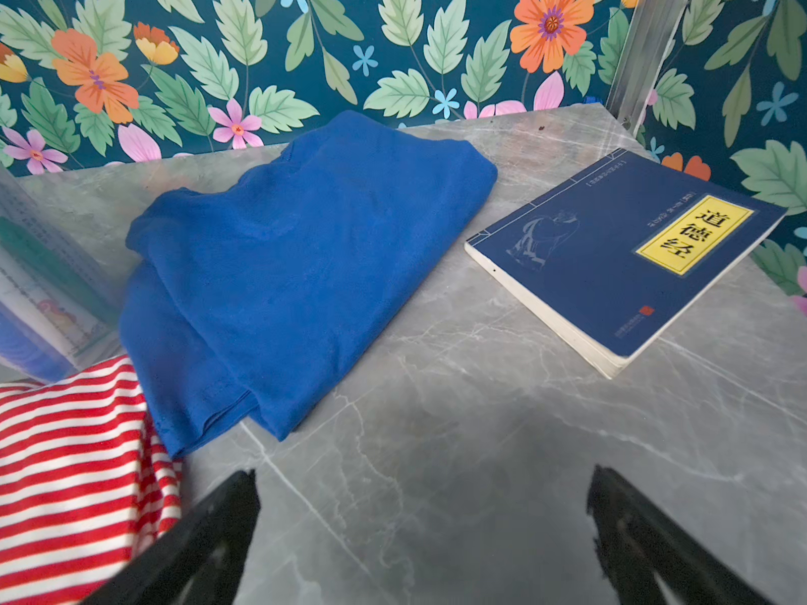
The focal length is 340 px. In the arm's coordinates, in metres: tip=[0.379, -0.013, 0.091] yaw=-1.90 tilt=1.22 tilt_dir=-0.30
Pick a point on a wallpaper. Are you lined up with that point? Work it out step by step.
Wallpaper: pixel (764, 112)
Going straight down, the gripper lands at: (434, 541)
Gap right in the picture ≈ 0.284 m
Gap up in the picture ≈ 0.261 m
Picture right, in the arm's axes = (cos(yaw), sin(yaw)) = (cos(-1.90), sin(-1.90)) = (-0.323, -0.946)
Picture up, in the arm's axes = (-sin(yaw), cos(yaw)) = (0.946, -0.323)
Move = gap right × picture right + gap up × picture up = 0.284 × (-0.323, -0.946) + 0.261 × (0.946, -0.323) = (0.155, -0.353) m
New position = tip + move = (0.379, -0.013) + (0.155, -0.353) = (0.534, -0.366) m
Distance to move = √(0.155² + (-0.353)²) = 0.386 m
Lined up (within 0.02 m)? 0.386 ≥ 0.02, so no
